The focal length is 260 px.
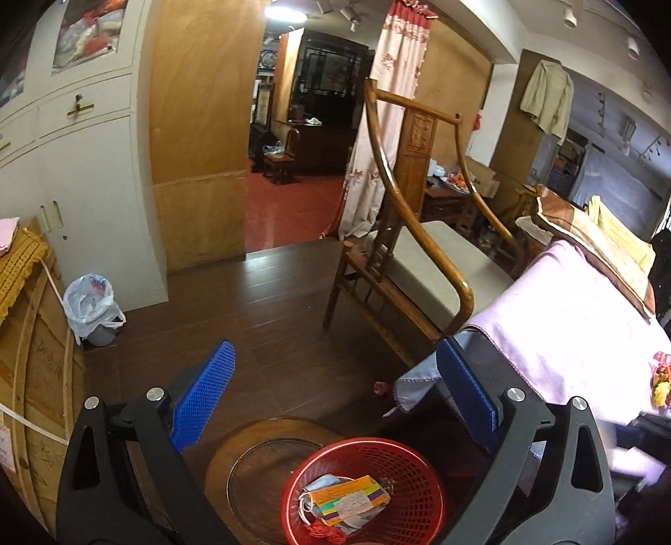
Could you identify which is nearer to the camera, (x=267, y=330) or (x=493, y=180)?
(x=267, y=330)

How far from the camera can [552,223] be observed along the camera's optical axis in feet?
1.83

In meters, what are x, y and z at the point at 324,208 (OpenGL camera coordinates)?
(-0.122, 0.592, -2.475)

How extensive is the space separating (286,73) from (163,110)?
106.26 inches

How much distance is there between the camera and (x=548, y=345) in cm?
19.4

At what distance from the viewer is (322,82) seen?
3.03m

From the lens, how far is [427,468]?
254 millimetres

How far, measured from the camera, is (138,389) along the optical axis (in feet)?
2.21

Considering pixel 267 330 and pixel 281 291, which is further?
pixel 281 291

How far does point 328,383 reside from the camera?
3.054ft

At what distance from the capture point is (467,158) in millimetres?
2148

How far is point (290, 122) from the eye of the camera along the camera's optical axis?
288.7cm

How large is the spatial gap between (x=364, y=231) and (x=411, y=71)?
4.124 feet

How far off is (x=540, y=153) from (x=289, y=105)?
10.058 feet

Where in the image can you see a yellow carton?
[350,499]

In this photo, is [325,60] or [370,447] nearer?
[370,447]

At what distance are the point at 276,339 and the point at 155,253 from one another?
2.105 ft

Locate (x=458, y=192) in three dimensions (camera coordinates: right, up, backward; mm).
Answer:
(970, 618, -1851)
